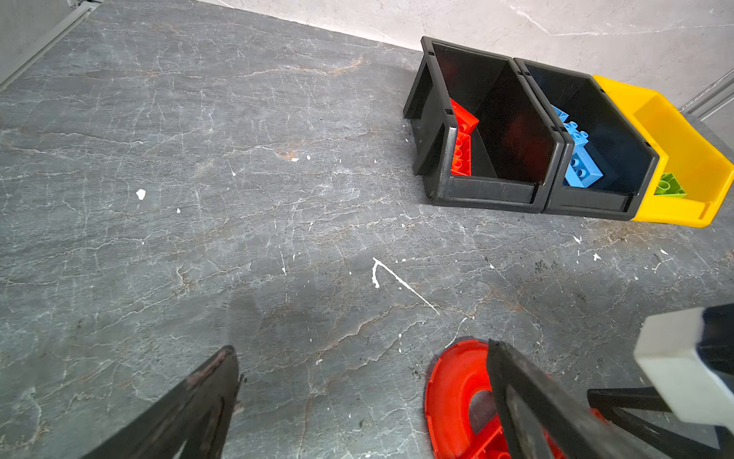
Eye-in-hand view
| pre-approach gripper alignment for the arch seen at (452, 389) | right by 0.061 meters / down by 0.091 meters |
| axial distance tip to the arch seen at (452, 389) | 0.047 meters |
